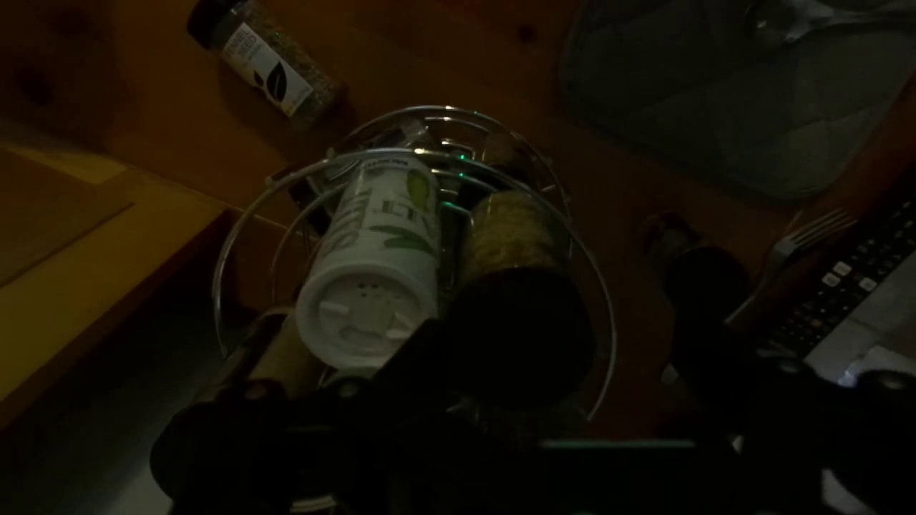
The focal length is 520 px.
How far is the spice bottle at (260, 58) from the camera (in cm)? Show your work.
Real span ≈ 3.7 cm
Edge pixels: (243, 78), (284, 32)
Span in pixels = √((284 - 243)² + (78 - 32)²) = 62 px
Depth = focal length × real span / span in pixels = 520 × 3.7 / 62 = 31.0 cm
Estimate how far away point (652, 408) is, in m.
0.461
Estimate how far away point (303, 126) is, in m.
0.331
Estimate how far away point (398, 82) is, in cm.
35.2
